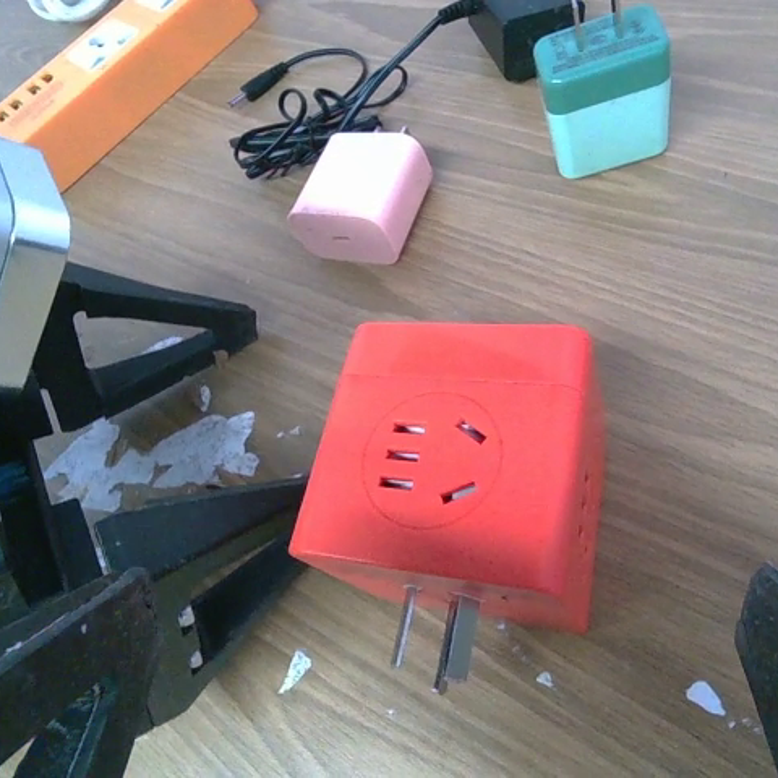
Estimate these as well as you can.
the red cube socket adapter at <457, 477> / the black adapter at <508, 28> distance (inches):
8
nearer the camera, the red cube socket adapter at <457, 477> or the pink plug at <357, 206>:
red cube socket adapter
